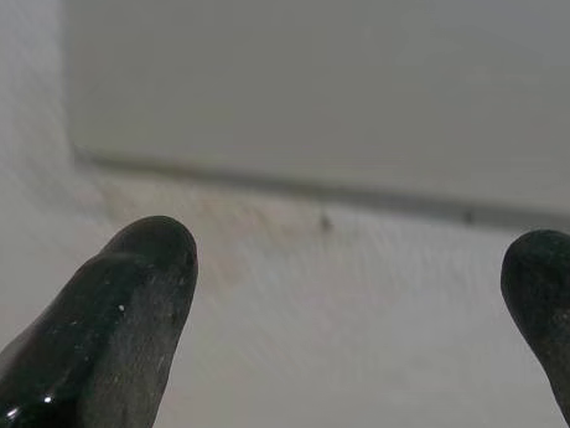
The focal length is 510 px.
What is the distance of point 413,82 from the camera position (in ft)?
0.507

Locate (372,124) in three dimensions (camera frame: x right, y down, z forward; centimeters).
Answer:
(2.9, -2.9, 16.3)

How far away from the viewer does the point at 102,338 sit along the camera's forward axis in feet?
0.209

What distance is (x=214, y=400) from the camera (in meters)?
0.235

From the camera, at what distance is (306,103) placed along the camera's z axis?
6.35 inches

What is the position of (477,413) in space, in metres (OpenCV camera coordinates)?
(0.088, 0.091, 0.227)

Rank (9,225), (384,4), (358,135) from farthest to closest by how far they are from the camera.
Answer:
1. (9,225)
2. (358,135)
3. (384,4)

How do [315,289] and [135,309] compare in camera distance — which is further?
[315,289]

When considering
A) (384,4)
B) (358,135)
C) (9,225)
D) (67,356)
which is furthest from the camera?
(9,225)

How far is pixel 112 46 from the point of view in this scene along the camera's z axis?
0.159 meters

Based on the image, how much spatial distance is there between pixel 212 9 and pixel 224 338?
0.431ft

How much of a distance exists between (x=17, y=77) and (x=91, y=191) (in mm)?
44

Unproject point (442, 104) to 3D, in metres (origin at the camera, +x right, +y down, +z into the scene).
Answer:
(0.050, -0.035, 0.157)

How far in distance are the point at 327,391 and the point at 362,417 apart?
2.3 cm

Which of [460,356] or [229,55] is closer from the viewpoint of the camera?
[229,55]

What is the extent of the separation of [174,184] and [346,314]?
0.086 m

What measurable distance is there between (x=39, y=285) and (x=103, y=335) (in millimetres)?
166

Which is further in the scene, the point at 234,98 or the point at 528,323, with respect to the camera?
the point at 234,98

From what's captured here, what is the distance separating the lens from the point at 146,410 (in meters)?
0.082

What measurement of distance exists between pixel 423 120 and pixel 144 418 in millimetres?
121

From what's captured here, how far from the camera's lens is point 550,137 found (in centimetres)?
15.9

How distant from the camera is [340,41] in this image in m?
0.151

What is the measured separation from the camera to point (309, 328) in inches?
8.29
